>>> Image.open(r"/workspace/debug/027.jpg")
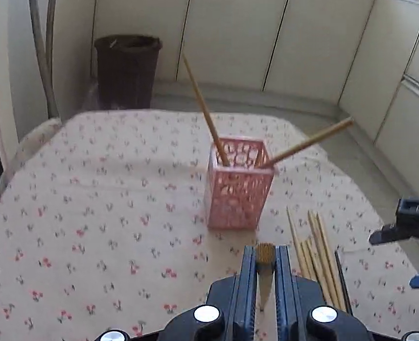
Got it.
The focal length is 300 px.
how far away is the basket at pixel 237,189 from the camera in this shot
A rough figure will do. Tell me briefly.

Looks like 36 cm.

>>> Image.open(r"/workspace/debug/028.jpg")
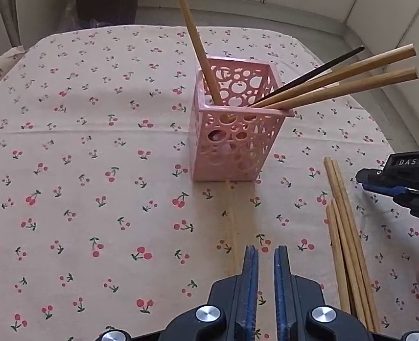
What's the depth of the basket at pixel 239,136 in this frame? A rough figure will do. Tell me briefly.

25 cm or so.

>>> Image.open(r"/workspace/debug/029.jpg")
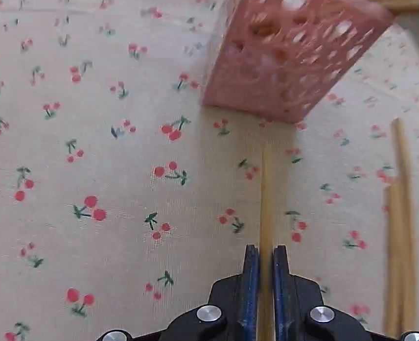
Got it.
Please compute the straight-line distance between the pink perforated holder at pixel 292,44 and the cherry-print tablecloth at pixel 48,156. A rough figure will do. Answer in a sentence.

It's about 14 cm.

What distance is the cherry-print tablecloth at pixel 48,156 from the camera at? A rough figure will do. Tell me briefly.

About 15 cm from the camera.

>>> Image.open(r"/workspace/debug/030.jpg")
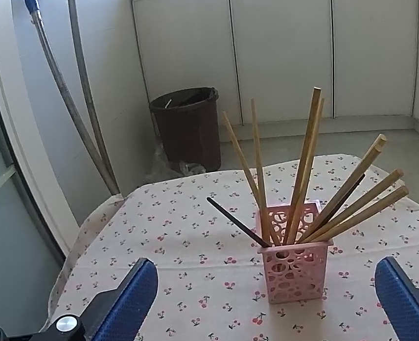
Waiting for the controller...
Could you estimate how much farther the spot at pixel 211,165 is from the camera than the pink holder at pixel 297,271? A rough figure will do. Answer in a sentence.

My estimate is 85 cm.

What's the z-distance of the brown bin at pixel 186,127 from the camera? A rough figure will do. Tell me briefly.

Depth: 104 cm.

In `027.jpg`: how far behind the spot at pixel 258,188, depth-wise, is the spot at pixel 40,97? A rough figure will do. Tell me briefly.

Approximately 42 cm.

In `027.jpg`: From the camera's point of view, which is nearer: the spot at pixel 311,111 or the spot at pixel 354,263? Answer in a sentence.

The nearer one is the spot at pixel 354,263.

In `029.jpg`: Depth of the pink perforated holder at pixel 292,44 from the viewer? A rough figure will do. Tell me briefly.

Roughly 13 cm.

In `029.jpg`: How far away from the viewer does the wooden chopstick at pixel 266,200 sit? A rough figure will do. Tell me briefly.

Maybe 14 cm.

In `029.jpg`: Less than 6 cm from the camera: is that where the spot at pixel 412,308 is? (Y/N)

N

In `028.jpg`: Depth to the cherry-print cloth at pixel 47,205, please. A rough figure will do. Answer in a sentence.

I'd estimate 26 cm.

